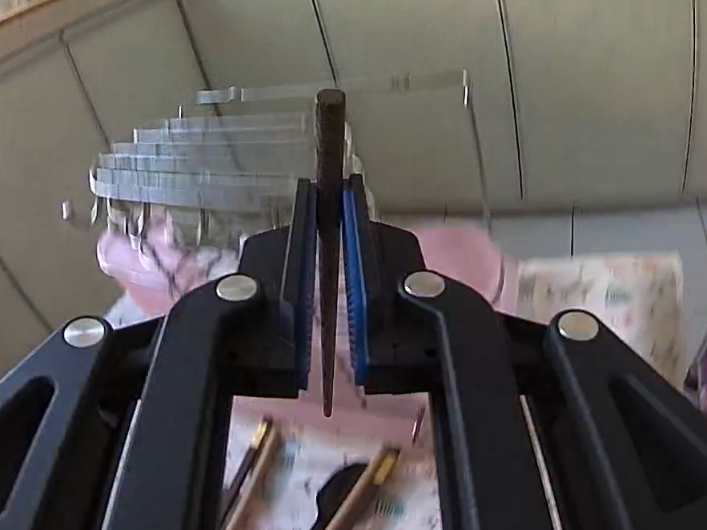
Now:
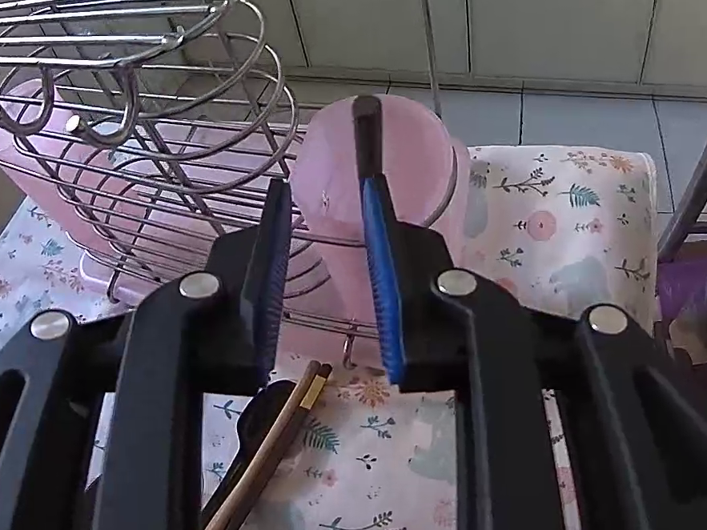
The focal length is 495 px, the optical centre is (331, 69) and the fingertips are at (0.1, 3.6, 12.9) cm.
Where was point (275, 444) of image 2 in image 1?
[349, 512]
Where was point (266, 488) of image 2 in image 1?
out of view
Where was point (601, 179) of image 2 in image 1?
[634, 279]
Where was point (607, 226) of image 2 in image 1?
[637, 319]
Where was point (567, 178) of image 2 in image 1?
[603, 282]
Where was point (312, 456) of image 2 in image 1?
[382, 521]
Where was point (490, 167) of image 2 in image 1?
[536, 278]
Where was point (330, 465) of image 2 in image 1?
[397, 528]
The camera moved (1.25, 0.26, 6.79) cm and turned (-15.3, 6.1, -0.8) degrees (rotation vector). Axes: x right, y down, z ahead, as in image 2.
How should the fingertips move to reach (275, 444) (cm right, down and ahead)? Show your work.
Same point in image 1: (349, 512)
Lens distortion: too large to triangulate
Depth ≈ 21.8 cm
Right of the camera ≈ -3.1 cm
Down from the camera ≈ 21.0 cm
Offset = (right, down, depth) - fingertips = (-3.1, 21.0, 21.8) - (0.1, 3.6, 12.9) = (-3.2, 17.4, 8.9) cm
Between the fingers? no
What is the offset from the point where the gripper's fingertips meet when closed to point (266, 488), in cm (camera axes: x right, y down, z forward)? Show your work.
Same point in image 1: out of view, so can't triangulate
Depth ≈ 20.2 cm
Right of the camera ≈ -3.7 cm
Down from the camera ≈ 23.6 cm
Offset = (right, down, depth) - fingertips = (-3.7, 23.6, 20.2) - (0.1, 3.6, 12.9) = (-3.8, 20.0, 7.3) cm
Between the fingers? no
